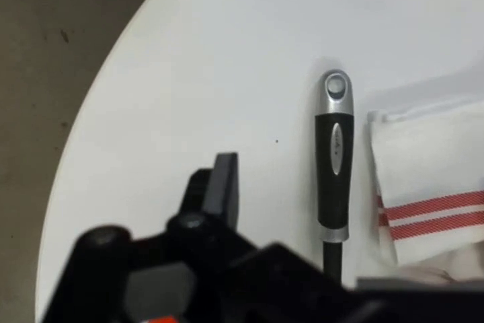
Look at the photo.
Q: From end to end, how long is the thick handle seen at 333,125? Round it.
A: 4 inches
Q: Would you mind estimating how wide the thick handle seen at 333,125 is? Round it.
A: 1 inch
